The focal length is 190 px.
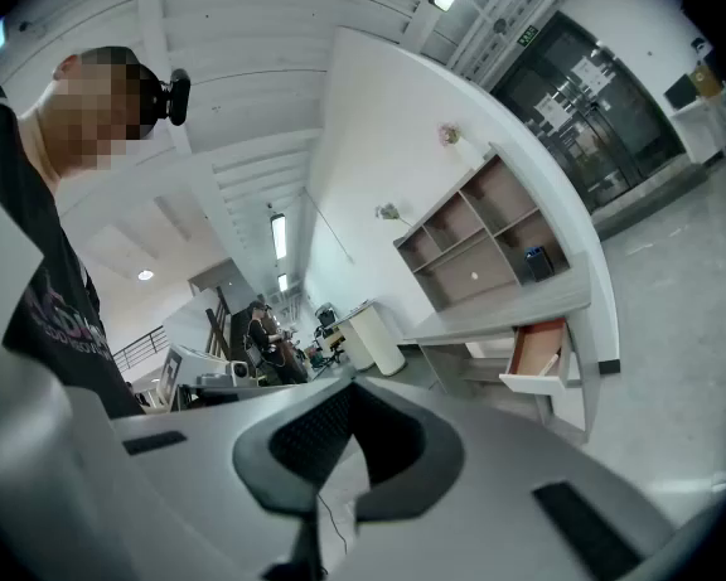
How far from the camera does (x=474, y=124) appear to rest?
20.61 inches

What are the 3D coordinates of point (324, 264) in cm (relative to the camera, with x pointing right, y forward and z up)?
(-53.7, 261.6, 37.1)

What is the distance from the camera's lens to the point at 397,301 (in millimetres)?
1554

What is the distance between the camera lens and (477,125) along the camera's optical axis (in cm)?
52.0

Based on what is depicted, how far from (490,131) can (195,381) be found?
977 mm

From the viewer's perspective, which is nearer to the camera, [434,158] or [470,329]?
[470,329]

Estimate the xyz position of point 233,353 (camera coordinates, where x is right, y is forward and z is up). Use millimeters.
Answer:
(-2677, 3403, -1332)

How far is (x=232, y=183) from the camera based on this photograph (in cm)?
135.4

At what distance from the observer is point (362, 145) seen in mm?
1033

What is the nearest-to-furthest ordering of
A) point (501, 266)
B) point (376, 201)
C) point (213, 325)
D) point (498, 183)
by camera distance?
point (498, 183), point (501, 266), point (376, 201), point (213, 325)

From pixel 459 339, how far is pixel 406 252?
58.5 centimetres

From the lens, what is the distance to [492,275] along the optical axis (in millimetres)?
777

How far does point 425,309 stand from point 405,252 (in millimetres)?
469

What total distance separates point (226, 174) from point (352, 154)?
3.550ft

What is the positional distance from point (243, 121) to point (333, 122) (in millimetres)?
640

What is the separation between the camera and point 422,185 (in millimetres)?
869

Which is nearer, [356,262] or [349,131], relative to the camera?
[349,131]

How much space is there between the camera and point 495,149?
1.499 ft

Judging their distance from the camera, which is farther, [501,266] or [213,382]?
[501,266]

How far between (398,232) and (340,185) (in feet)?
2.252

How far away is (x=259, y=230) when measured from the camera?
220.4 centimetres

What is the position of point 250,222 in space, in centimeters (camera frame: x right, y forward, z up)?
(-133.2, 197.5, 80.6)

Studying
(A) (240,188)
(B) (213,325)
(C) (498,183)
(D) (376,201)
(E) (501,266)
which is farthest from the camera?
(B) (213,325)
